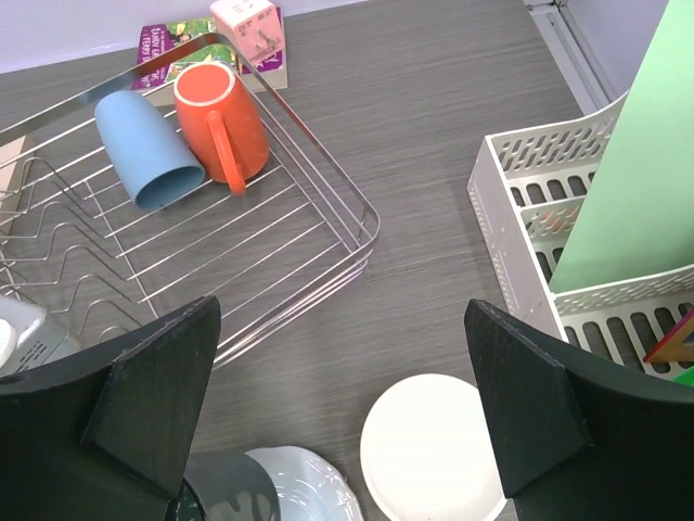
Q: Seen from the camera, would moving leftward make the gripper's sideways miss of the orange mug worse?
A: no
Q: If this photo were rotated a quarter turn anticlockwise, which part would the light blue cup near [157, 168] end up in, bottom or top?
A: bottom
Q: Once the photo is flipped top to bottom, which side of the frame holds the light blue cup, right or left?
A: left
